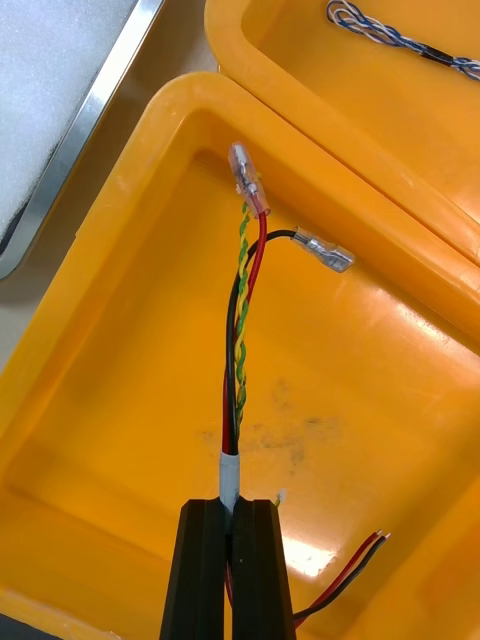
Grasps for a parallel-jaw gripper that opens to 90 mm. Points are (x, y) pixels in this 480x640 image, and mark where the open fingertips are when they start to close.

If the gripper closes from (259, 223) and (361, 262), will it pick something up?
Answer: Yes

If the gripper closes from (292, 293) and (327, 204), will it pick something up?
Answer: Yes

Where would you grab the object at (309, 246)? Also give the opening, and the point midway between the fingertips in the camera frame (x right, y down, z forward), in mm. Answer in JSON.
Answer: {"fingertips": [[296, 281], [321, 217]], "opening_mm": 32, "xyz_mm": [37, -33, 188]}

